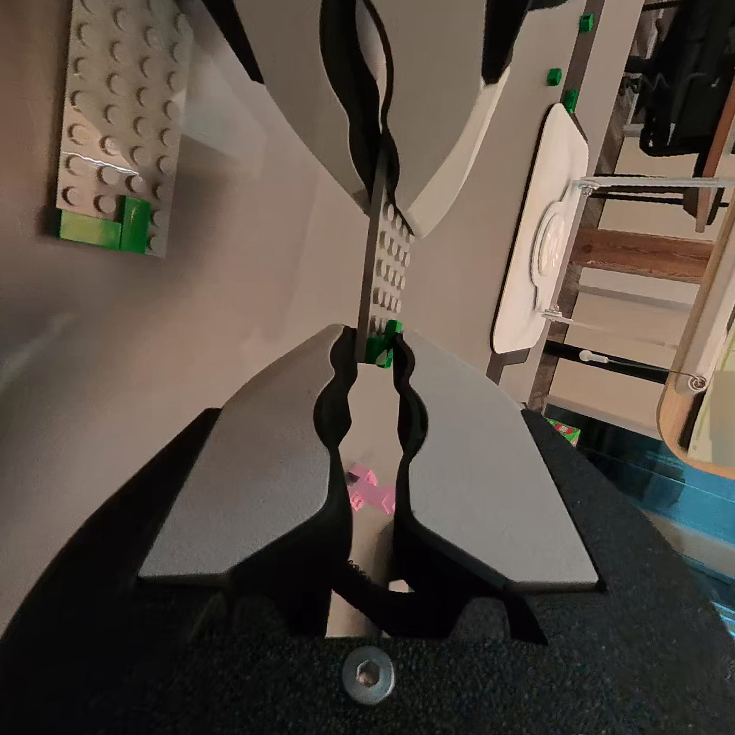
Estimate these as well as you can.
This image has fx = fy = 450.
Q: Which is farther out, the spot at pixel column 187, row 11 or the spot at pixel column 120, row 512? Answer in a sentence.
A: Between the spot at pixel column 187, row 11 and the spot at pixel column 120, row 512, the more distant from the lens is the spot at pixel column 187, row 11.
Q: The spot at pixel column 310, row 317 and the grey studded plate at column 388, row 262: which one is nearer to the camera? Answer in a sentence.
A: Measured from the camera, the closer of the spot at pixel column 310, row 317 and the grey studded plate at column 388, row 262 is the grey studded plate at column 388, row 262.
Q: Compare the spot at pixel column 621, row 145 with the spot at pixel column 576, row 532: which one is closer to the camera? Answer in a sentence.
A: In the depth comparison of the spot at pixel column 621, row 145 and the spot at pixel column 576, row 532, the closer one is the spot at pixel column 576, row 532.
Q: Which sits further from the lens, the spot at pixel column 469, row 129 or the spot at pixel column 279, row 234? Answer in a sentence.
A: For the spot at pixel column 279, row 234 versus the spot at pixel column 469, row 129, the deeper object is the spot at pixel column 279, row 234.
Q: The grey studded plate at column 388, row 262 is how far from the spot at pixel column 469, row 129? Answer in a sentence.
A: The distance separating the spot at pixel column 469, row 129 and the grey studded plate at column 388, row 262 is roughly 43 mm.
